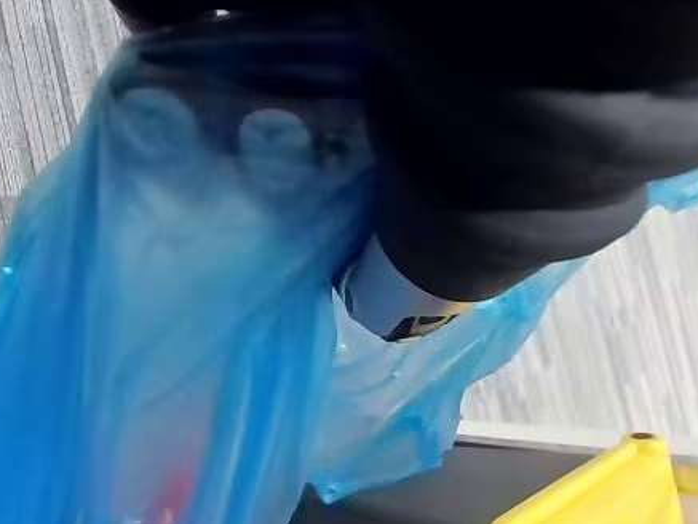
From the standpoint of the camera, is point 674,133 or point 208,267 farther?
point 208,267

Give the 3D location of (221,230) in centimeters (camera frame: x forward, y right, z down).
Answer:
(10.4, -2.7, -0.7)

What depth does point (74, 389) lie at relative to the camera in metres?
0.107

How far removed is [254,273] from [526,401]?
3.345 feet

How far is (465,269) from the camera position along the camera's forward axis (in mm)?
85

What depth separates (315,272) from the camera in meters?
0.106

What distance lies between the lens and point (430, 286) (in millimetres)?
95

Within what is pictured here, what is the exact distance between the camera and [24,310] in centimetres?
10.9

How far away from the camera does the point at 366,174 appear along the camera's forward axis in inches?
3.86

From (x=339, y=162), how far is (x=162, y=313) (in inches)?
1.96

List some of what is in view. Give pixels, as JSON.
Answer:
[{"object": "bag", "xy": [112, 403]}]

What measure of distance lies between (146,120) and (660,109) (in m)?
0.086

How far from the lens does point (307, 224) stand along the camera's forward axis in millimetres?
104

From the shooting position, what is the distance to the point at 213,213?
0.104 m

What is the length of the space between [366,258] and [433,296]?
0.016 meters

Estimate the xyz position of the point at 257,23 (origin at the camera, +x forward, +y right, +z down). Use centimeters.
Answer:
(7.8, -1.5, -3.9)

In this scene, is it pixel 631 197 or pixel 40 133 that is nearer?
pixel 631 197

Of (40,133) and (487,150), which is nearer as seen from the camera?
(487,150)
